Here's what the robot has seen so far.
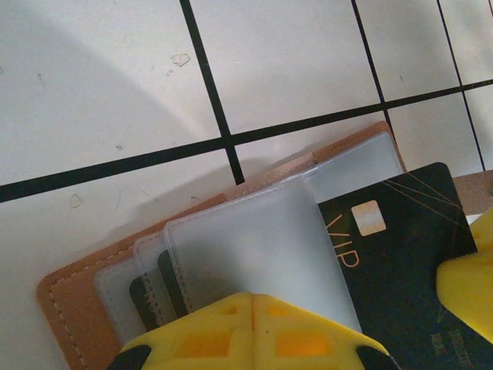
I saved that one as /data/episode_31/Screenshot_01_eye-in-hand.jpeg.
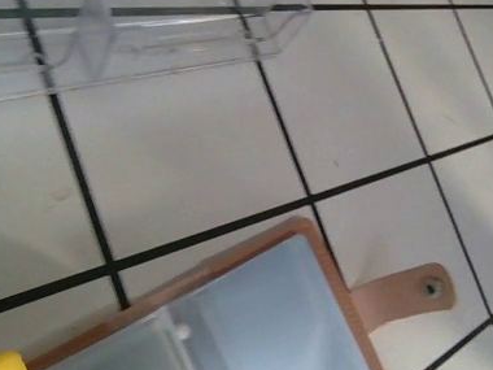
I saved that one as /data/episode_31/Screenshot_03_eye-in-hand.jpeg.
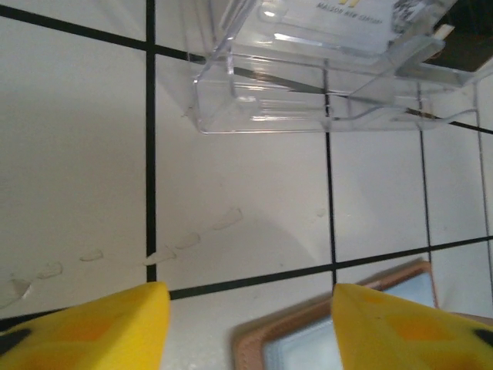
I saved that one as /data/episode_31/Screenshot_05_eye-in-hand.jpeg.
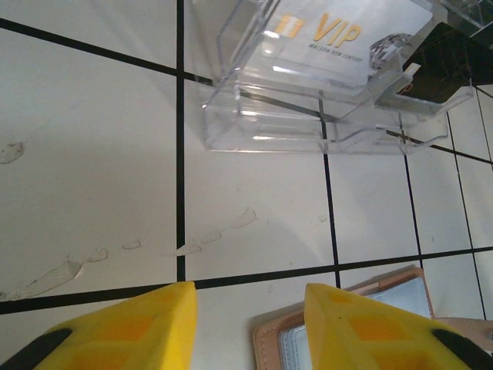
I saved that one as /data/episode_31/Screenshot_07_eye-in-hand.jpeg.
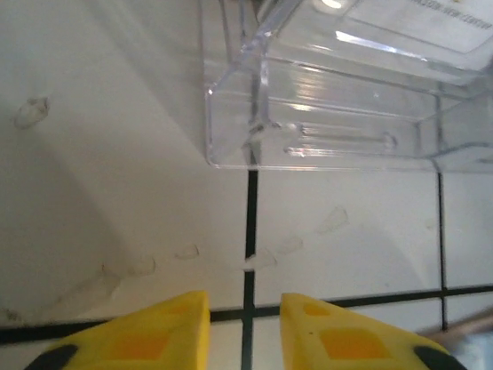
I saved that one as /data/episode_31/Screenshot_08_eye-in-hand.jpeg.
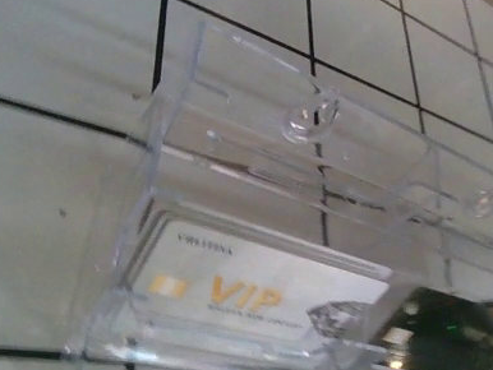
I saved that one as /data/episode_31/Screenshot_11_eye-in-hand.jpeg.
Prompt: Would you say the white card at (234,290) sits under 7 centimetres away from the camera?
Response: no

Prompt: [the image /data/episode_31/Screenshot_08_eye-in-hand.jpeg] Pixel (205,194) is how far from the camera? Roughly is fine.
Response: The depth of pixel (205,194) is 10 centimetres.

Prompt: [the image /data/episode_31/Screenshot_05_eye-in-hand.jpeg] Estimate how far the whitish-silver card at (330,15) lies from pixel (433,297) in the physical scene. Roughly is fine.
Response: The distance separating pixel (433,297) and the whitish-silver card at (330,15) is roughly 19 centimetres.

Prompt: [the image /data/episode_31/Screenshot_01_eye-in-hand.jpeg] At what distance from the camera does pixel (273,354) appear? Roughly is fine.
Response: In camera coordinates, pixel (273,354) has a depth of 6 centimetres.

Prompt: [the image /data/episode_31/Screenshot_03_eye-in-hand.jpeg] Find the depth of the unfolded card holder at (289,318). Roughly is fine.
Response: The unfolded card holder at (289,318) sits 21 centimetres from the camera.

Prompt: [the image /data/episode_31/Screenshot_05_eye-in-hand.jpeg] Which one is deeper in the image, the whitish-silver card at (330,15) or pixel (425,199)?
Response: Of the pair pixel (425,199) and the whitish-silver card at (330,15), the one farther out is pixel (425,199).

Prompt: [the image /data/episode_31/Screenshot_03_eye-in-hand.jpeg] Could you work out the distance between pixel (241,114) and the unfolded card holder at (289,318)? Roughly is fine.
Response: The segment joining pixel (241,114) and the unfolded card holder at (289,318) has a length of 9 centimetres.

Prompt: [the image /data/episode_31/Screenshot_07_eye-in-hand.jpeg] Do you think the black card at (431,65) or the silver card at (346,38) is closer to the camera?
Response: Of the black card at (431,65) and the silver card at (346,38), the camera is closer to the silver card.

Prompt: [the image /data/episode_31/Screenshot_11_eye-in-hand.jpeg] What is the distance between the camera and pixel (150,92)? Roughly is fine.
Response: Measured from the camera, pixel (150,92) is 26 centimetres away.

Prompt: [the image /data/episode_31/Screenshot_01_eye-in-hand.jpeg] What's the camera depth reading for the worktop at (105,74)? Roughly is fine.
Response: The distance from the camera to the worktop at (105,74) is 9 centimetres.

